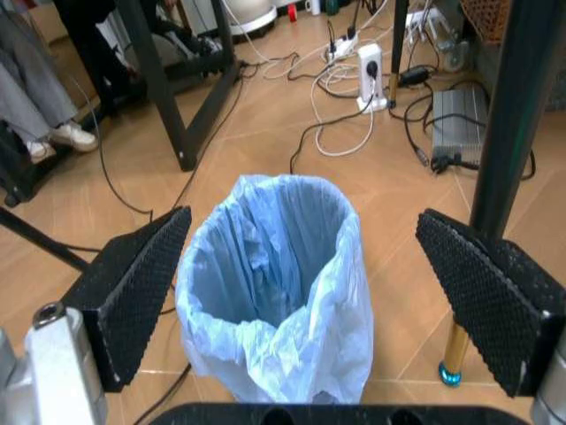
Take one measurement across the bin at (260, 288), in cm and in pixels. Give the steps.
Real size ≈ 23.7 cm
Edges: (175, 287), (369, 290)
Apparent size = √((369 - 175)² + (290 - 287)²) = 194 px
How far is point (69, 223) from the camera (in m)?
1.087
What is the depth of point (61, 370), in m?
0.061
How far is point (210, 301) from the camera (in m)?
0.411
